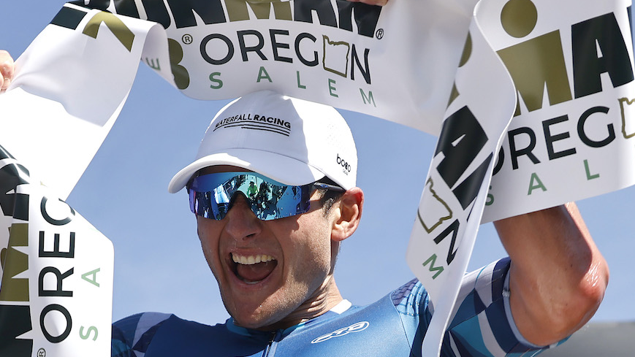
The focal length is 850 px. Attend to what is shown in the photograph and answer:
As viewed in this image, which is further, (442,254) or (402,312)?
(402,312)

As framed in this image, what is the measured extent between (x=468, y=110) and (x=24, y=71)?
1.61 metres

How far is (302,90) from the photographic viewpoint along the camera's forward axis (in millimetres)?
3396

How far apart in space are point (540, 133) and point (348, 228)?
126 centimetres

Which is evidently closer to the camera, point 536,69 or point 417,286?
point 536,69

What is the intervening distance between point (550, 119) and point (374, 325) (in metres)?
1.01

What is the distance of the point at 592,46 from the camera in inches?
95.0

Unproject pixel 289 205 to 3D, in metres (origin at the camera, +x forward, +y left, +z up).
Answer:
(3.21, 0.11, -0.10)

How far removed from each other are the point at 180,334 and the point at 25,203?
0.89 m

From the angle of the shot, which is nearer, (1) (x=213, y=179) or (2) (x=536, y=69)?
(2) (x=536, y=69)

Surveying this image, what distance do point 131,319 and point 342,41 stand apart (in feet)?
4.54

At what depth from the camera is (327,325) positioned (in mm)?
3170

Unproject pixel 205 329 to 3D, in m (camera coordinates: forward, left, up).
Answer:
(3.29, 0.44, -0.59)

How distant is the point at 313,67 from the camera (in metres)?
3.30

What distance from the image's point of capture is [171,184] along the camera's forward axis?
11.1 feet

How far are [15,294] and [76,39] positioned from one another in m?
1.06

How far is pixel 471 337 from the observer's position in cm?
279

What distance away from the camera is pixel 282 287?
3.20 m

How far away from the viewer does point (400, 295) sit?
3164 millimetres

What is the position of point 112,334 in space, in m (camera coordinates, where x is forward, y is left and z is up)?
(3.24, 0.79, -0.61)

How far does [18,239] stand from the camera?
8.57ft
